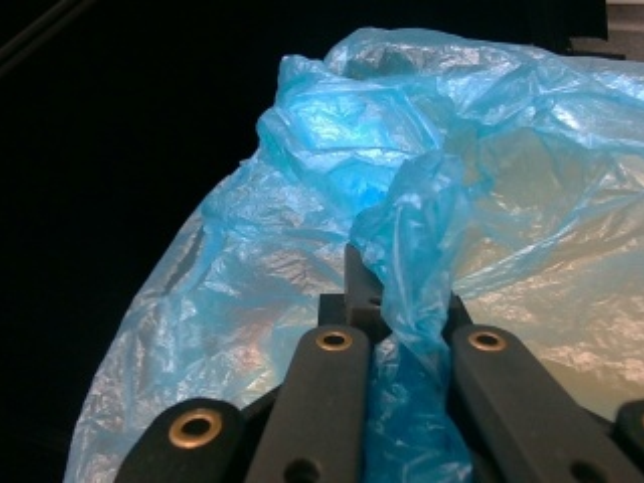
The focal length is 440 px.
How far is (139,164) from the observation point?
1.137 meters

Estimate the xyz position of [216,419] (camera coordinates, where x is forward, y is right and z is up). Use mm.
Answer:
(62, -15, -25)

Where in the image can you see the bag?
(564, 202)

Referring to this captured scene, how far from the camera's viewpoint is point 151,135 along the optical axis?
3.649 feet

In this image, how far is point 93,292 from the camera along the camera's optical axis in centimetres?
126.7

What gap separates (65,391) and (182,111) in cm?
92.5

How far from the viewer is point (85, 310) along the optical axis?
1277 millimetres

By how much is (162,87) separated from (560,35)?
4.128 feet

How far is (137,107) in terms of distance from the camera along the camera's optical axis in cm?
106.0

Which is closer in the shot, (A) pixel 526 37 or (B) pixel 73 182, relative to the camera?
(B) pixel 73 182

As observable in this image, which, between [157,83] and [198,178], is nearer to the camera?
[157,83]

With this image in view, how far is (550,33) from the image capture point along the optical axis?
139.0 centimetres

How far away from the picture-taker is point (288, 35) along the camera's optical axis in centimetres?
114.1

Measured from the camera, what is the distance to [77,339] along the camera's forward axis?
1304 millimetres

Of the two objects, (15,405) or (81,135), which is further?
(15,405)

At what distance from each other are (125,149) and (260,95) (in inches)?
14.57

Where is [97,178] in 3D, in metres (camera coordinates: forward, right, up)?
(1.104, -0.551, 0.156)

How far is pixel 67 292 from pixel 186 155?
500 mm
